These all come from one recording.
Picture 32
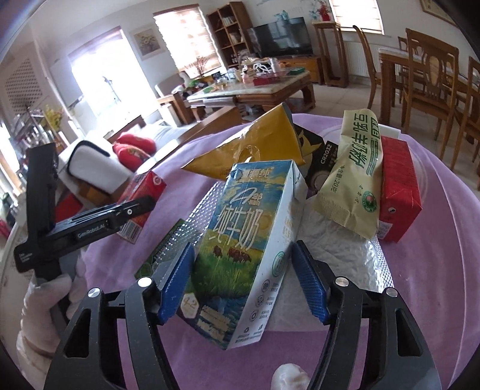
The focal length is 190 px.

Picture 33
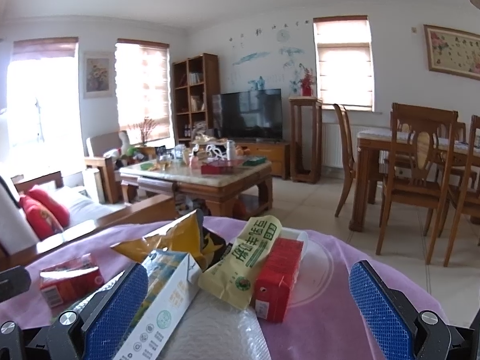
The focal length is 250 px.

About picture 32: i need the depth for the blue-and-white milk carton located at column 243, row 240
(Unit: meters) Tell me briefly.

Somewhere near 0.100 m.

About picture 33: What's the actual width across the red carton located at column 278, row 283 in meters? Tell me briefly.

Close to 0.035 m.

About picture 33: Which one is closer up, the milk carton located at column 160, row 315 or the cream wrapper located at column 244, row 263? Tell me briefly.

The milk carton, it seems.

